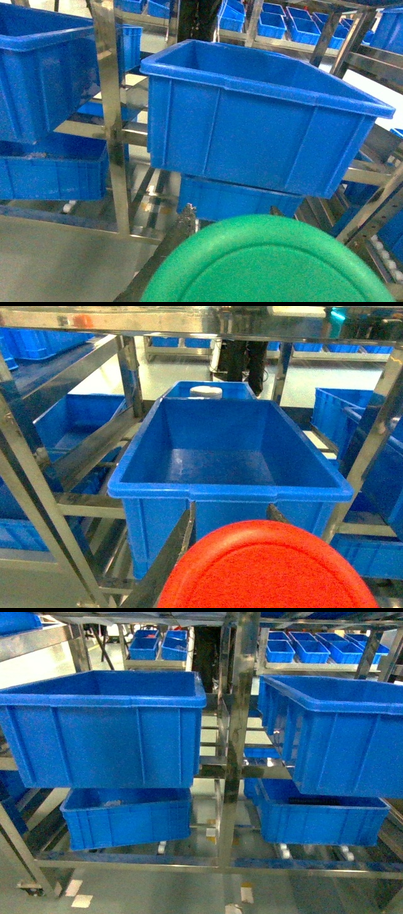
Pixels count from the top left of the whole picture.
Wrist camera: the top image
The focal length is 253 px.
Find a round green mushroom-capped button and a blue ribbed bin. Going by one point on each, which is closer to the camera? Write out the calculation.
Round green mushroom-capped button: at (268, 261), depth ≈ 7.1 cm
Blue ribbed bin: at (258, 128), depth ≈ 37.3 cm
Compare the depths: 7.1 < 37.3
Closer to the camera: round green mushroom-capped button
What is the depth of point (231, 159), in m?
0.404
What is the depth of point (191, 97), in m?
0.354
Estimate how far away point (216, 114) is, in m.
0.364
